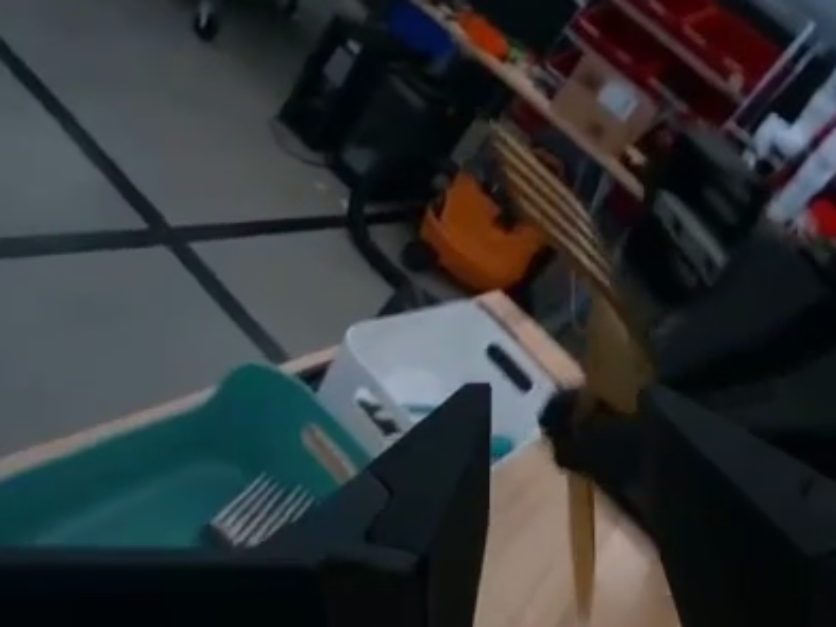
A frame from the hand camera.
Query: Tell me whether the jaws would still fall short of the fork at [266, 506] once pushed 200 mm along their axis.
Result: yep
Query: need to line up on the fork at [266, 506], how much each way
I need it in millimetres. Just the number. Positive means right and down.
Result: -159, +202
